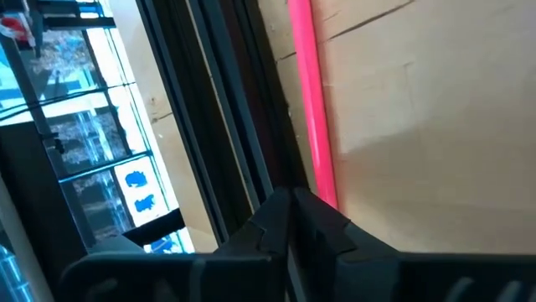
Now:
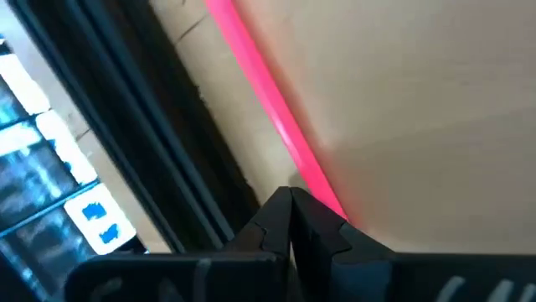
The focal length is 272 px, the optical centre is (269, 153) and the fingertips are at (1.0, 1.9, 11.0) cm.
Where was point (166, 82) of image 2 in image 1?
[259, 95]
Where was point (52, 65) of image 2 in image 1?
[157, 55]
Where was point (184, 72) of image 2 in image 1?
[280, 87]
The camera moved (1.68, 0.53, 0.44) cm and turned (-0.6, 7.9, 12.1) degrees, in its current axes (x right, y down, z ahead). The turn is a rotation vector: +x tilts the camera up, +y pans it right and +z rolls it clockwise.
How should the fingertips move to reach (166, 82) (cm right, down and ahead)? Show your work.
Match in image 1: (259, 95)
Lens distortion: small
Corrected for the turn = (259, 95) rotated by (0.6, -7.9, -12.1) degrees = (209, 98)
Shift in x = 209 - 166 = 43 px
Pixels from centre = 209 - 269 = -60 px
Depth = (focal length * move right - pixels from centre * move ahead) / shift = (272 * 1.68 - (-60) * 0.44) / 43 = (456.96 - (-26.4)) / 43 = 483.36 / 43 = 11.2 cm
Right of the camera = (x - centre x) * depth / focal length = (166 - 269) * 11.2 / 272 = -4.2 cm
Down from the camera = (y - centre y) * depth / focal length = (82 - 153) * 11.2 / 272 = -2.9 cm
Offset = (right, down, depth) - fingertips = (-4.2, -2.9, 11.2) - (1.0, 1.9, 11.0) = (-5.2, -4.8, 0.2) cm
Between the fingers? no
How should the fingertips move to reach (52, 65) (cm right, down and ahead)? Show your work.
Match in image 1: (157, 55)
Lens distortion: small
Corrected for the turn = (157, 55) rotated by (0.6, -7.9, -12.1) degrees = (89, 76)
Shift in x = 89 - 52 = 37 px
Pixels from centre = 89 - 269 = -180 px
Depth = (focal length * move right - pixels from centre * move ahead) / shift = (272 * 1.68 - (-180) * 0.44) / 37 = (456.96 - (-79.2)) / 37 = 536.16 / 37 = 14.5 cm
Right of the camera: about -11.8 cm
Down from the camera: about -4.8 cm
Offset = (right, down, depth) - fingertips = (-11.8, -4.8, 14.5) - (1.0, 1.9, 11.0) = (-12.8, -6.7, 3.5) cm
Between the fingers? no
